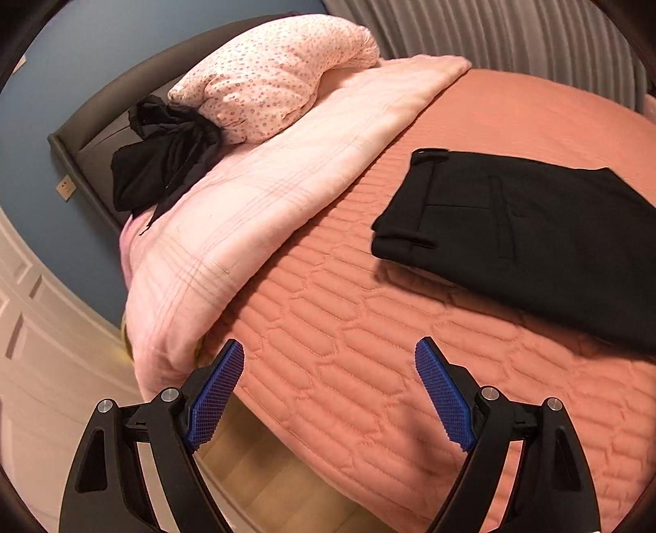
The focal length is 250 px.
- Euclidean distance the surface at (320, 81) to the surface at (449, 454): 35.0 inches
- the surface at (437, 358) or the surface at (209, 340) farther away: The surface at (209, 340)
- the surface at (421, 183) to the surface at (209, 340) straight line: 11.0 inches
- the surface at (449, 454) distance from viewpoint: 4.6 inches
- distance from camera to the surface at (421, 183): 9.8 inches
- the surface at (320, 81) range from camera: 24.8 inches
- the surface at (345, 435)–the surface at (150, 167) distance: 27.2 inches
